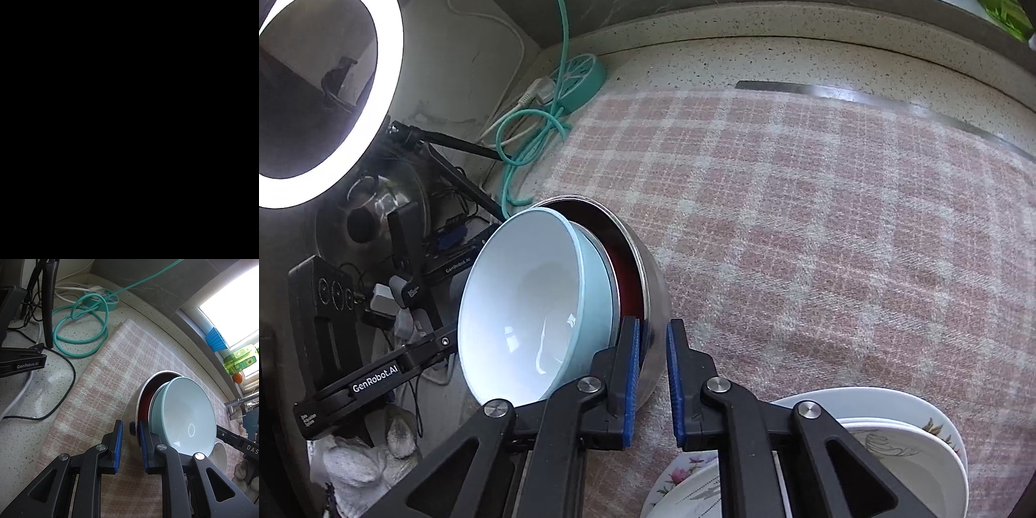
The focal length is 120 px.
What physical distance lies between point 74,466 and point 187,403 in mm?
150

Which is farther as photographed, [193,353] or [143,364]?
[193,353]

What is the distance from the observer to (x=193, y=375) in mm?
345

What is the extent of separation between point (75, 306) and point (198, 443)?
1.001ft

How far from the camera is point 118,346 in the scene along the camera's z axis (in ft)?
0.736

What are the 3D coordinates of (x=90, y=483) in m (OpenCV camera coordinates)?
(-0.019, 0.046, 0.045)

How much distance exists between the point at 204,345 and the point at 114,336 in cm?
40.0

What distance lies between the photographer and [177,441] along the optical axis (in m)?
0.125

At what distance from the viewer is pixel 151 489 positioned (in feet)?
0.520

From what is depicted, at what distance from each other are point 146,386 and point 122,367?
91 mm

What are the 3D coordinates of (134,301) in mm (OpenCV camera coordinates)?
(18, -306, 359)

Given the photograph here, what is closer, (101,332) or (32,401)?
(32,401)

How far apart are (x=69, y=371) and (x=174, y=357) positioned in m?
0.269

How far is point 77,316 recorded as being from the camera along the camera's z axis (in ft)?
0.772

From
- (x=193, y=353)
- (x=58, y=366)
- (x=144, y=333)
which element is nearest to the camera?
(x=58, y=366)

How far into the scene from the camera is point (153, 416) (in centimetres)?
11.2

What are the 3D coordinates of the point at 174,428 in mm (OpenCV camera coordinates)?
(51, 46, 131)

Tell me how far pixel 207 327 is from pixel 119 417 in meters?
0.564

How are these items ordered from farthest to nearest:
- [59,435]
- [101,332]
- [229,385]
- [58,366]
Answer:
[229,385] > [101,332] > [58,366] > [59,435]

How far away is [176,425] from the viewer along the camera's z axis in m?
0.136

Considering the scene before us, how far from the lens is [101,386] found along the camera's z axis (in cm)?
18.5

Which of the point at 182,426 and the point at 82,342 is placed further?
the point at 82,342

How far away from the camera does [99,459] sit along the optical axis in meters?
0.067
